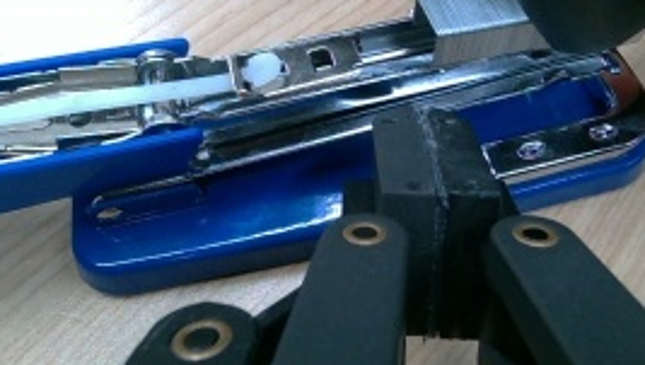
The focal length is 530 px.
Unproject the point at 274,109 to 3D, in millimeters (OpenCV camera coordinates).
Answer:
(-9, -14, 101)

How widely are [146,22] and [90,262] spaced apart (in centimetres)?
7.9

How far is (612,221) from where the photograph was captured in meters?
0.119

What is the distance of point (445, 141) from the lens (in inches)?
3.02

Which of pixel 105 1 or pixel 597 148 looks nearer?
pixel 597 148

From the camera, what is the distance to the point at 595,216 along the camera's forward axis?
0.393ft

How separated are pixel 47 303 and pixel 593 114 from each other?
0.126 metres

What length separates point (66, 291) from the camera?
0.115 metres

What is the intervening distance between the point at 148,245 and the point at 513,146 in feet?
0.258

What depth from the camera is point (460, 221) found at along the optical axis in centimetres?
6.4

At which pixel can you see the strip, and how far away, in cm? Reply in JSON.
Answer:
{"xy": [469, 20], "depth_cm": 9.7}

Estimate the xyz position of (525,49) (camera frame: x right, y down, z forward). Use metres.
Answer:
(0.042, -0.027, 0.103)

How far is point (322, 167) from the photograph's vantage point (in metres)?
0.114

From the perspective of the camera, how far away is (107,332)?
0.361 ft

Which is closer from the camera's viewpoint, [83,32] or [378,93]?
[378,93]

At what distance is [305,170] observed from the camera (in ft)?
0.374

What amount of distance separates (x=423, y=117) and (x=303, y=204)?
36 mm

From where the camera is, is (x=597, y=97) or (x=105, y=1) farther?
(x=105, y=1)
